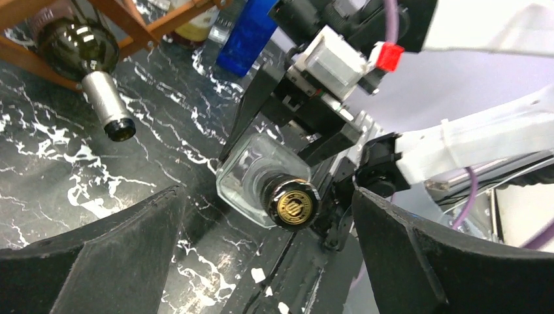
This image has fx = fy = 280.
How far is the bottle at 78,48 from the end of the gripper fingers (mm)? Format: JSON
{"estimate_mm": 266}
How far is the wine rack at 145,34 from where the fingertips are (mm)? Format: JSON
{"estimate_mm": 288}
